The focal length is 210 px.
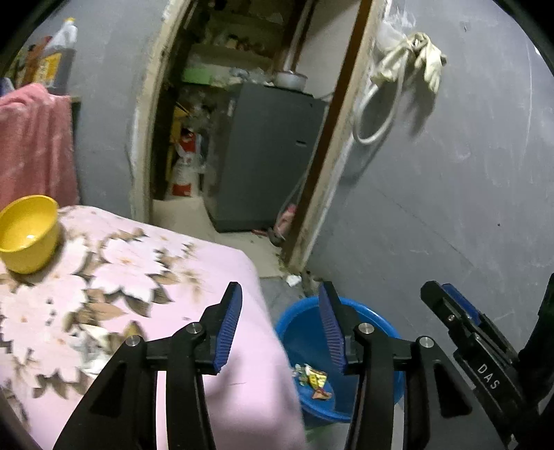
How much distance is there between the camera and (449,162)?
46.3cm

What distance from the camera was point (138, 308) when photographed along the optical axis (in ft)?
0.640

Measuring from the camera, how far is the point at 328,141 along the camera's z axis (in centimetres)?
79.0

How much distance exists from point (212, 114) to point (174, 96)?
308 millimetres

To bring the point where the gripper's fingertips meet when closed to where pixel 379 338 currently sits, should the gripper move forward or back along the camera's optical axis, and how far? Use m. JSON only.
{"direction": "back", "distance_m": 0.064}

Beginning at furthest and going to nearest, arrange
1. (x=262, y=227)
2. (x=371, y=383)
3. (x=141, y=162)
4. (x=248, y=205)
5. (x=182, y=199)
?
(x=182, y=199) > (x=262, y=227) > (x=248, y=205) > (x=141, y=162) > (x=371, y=383)

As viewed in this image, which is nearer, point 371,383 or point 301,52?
point 371,383

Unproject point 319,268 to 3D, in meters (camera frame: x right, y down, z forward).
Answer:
(0.208, 0.181, 1.067)

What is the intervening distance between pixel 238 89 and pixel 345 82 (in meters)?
0.485

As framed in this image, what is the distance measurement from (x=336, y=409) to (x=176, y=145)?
1628 mm

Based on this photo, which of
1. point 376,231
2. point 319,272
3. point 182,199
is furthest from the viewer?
point 182,199

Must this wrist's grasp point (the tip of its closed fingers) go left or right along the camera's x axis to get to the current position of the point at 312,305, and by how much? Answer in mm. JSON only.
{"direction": "right", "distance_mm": 68}

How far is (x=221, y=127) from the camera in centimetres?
103.4

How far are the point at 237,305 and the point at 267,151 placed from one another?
1025mm

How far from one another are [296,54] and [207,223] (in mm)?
1531

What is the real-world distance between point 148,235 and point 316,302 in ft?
1.073

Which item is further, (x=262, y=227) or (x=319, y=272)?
(x=262, y=227)

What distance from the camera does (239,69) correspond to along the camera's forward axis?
1.426 metres

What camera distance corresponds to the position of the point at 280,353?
8.68 inches

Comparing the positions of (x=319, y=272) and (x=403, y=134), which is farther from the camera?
(x=319, y=272)

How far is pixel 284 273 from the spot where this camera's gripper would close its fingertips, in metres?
0.943

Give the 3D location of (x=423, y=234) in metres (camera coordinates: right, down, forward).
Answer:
(0.465, 0.004, 0.569)

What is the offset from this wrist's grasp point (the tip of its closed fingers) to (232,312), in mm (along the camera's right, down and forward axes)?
(-22, 4, -33)

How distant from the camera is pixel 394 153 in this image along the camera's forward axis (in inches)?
25.71

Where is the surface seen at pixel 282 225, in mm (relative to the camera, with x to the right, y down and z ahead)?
(21, -44, 1233)

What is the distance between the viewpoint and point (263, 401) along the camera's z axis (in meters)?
0.161

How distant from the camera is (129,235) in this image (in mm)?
257
